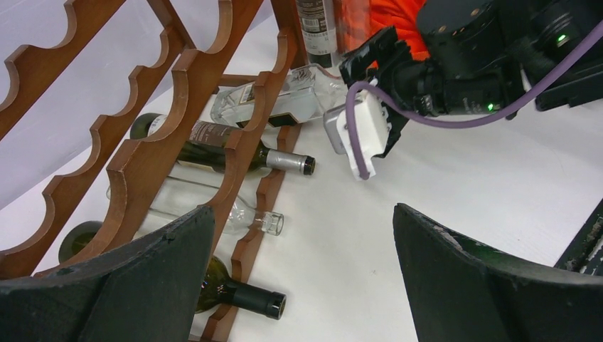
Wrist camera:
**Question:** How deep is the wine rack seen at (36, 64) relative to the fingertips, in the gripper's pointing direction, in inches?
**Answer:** 8.4

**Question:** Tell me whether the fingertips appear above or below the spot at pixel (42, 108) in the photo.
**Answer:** below

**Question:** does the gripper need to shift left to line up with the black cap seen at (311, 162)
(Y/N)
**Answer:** N

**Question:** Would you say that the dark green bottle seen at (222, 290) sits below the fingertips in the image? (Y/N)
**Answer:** Y

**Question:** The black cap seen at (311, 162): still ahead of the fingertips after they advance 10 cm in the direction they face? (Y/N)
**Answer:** Y

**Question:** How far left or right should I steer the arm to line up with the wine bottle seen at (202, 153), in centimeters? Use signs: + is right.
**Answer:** -14.8

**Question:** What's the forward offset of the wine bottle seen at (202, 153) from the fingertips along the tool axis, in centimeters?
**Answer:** 22.5

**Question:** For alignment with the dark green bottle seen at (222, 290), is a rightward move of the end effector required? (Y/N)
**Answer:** N

